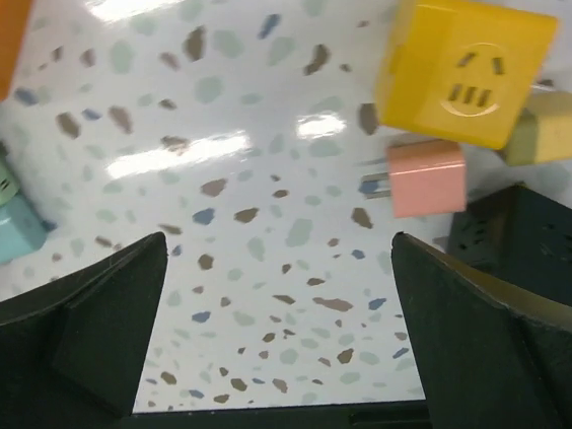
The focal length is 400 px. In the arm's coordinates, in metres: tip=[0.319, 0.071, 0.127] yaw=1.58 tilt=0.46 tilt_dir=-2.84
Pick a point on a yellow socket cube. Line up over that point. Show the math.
Yellow socket cube: pixel (467, 66)
Going straight down, the gripper lands at: (305, 143)
Gap right in the picture: about 0.073 m
Gap up in the picture: about 0.057 m
Picture right, in the arm's axes = (cos(yaw), sin(yaw)) = (cos(1.58), sin(1.58)) = (-0.009, 1.000)
Picture up, in the arm's axes = (-sin(yaw), cos(yaw)) = (-1.000, -0.009)
Move = gap right * picture right + gap up * picture up = 0.073 * (-0.009, 1.000) + 0.057 * (-1.000, -0.009) = (-0.058, 0.072) m
Target = tip + move = (0.319, 0.071) + (-0.058, 0.072) = (0.261, 0.143) m
Length of the move = sqrt((-0.058)^2 + 0.072^2) = 0.092 m
Already lined up (within 0.02 m)? 0.092 >= 0.02, so no
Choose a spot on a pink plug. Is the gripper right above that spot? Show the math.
Pink plug: pixel (426, 175)
Going straight down, the gripper lands at: (305, 143)
Gap right in the picture: about 0.072 m
Gap up in the picture: about -0.008 m
Picture right, in the arm's axes = (cos(yaw), sin(yaw)) = (cos(1.58), sin(1.58)) = (-0.009, 1.000)
Picture up, in the arm's axes = (-sin(yaw), cos(yaw)) = (-1.000, -0.009)
Move = gap right * picture right + gap up * picture up = 0.072 * (-0.009, 1.000) + (-0.008) * (-1.000, -0.009) = (0.007, 0.072) m
Target = tip + move = (0.319, 0.071) + (0.007, 0.072) = (0.326, 0.143) m
Length of the move = sqrt(0.007^2 + 0.072^2) = 0.072 m
Lined up (within 0.02 m)? 0.072 >= 0.02, so no
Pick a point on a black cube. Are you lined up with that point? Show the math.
Black cube: pixel (527, 249)
Going straight down, the gripper lands at: (305, 143)
Gap right in the picture: about 0.120 m
Gap up in the picture: about -0.031 m
Picture right, in the arm's axes = (cos(yaw), sin(yaw)) = (cos(1.58), sin(1.58)) = (-0.009, 1.000)
Picture up, in the arm's axes = (-sin(yaw), cos(yaw)) = (-1.000, -0.009)
Move = gap right * picture right + gap up * picture up = 0.120 * (-0.009, 1.000) + (-0.031) * (-1.000, -0.009) = (0.030, 0.120) m
Target = tip + move = (0.319, 0.071) + (0.030, 0.120) = (0.349, 0.191) m
Length of the move = sqrt(0.030^2 + 0.120^2) = 0.124 m
Lined up (within 0.02 m)? 0.124 >= 0.02, so no
